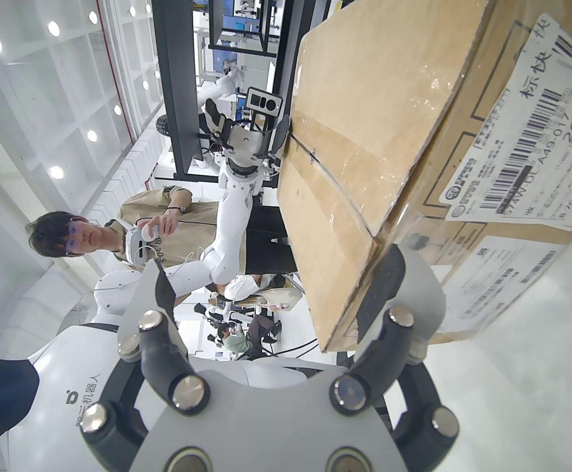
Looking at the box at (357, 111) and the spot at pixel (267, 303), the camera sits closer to the box at (357, 111).
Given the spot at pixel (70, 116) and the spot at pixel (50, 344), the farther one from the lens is the spot at pixel (70, 116).
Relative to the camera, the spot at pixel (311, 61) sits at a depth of 23.2 cm.
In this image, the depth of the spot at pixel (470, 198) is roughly 10.5 cm.
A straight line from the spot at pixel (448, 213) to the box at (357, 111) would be 8.4 cm long.
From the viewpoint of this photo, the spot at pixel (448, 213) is 11.0 cm away.
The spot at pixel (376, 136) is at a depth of 11.8 cm.
